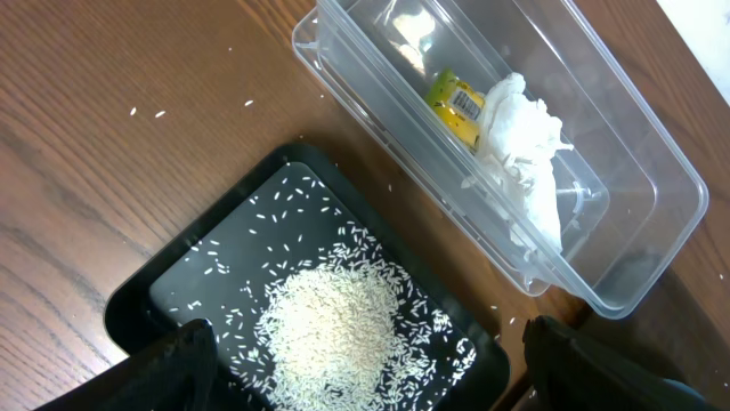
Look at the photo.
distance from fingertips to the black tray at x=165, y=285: 24.3 cm.
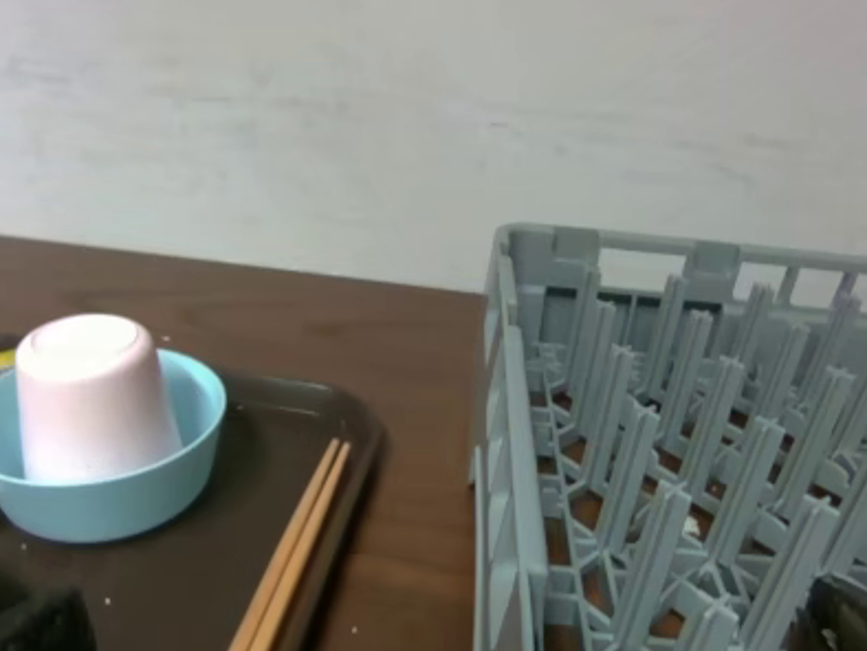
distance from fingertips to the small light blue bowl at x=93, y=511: 26.1 cm.
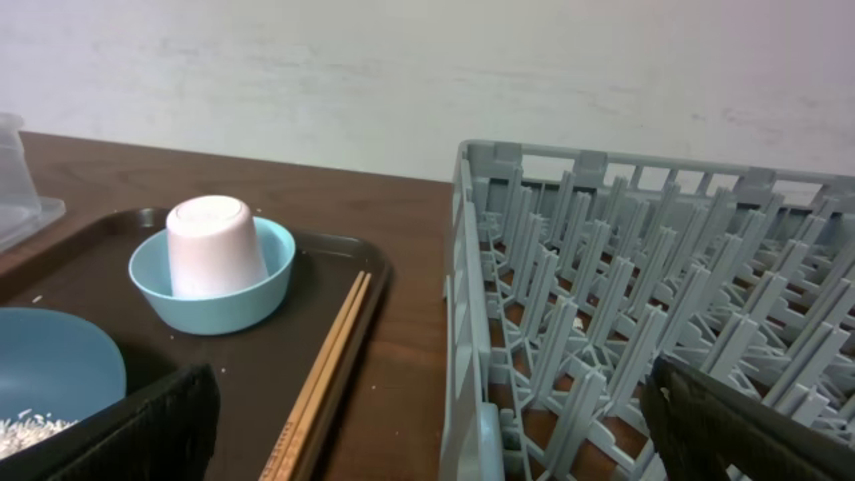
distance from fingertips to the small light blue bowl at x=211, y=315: 26.2 cm.
